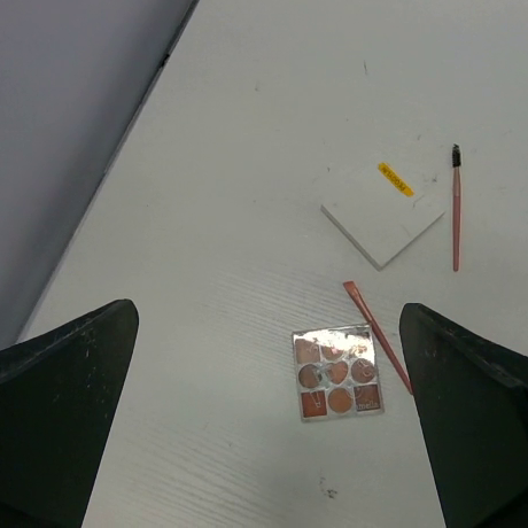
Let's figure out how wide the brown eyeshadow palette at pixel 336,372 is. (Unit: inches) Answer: 2.5 in
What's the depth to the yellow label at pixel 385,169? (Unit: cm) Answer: 39.4 cm
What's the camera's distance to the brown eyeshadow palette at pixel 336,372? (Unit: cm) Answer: 35.1 cm
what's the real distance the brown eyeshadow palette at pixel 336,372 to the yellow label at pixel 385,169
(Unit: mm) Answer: 179 mm
